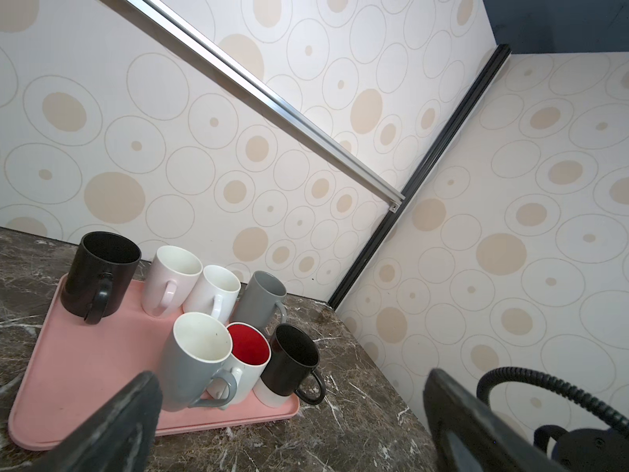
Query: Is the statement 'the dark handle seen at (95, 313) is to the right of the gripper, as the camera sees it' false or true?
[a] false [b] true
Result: [a]
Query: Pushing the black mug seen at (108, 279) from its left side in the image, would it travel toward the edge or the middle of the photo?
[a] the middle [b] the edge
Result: [a]
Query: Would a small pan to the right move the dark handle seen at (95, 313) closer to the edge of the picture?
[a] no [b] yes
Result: [b]
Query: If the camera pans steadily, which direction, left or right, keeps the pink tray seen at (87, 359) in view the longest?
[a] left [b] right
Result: [a]
